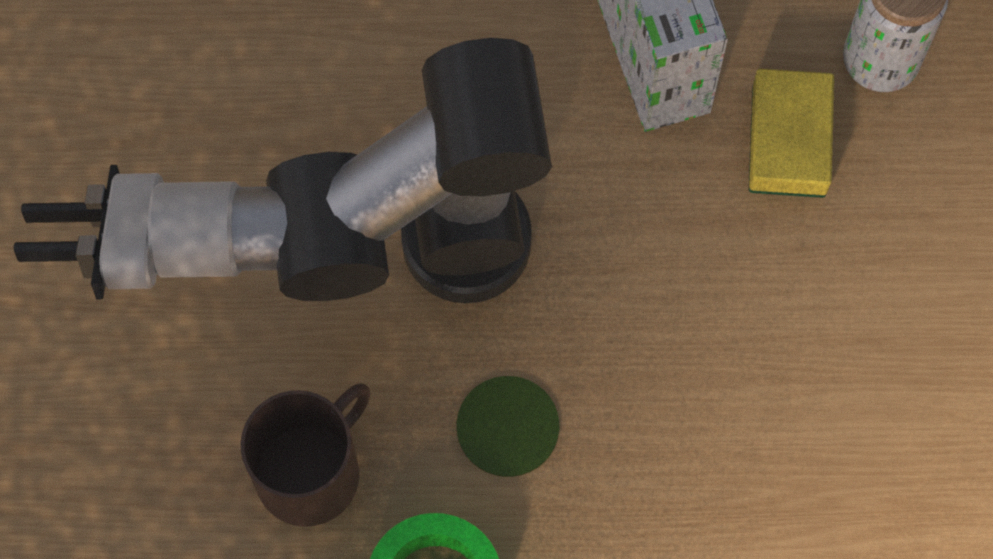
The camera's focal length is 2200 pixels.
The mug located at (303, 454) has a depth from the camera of 1.87m.
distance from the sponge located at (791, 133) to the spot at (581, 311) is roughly 0.24m
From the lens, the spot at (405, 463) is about 1.87m away.
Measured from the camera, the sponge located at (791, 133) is 1.93m away.
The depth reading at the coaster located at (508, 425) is 1.88m.
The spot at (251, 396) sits 1.89m from the camera.
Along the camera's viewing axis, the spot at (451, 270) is 1.85m out.
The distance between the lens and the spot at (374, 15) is 2.00m.
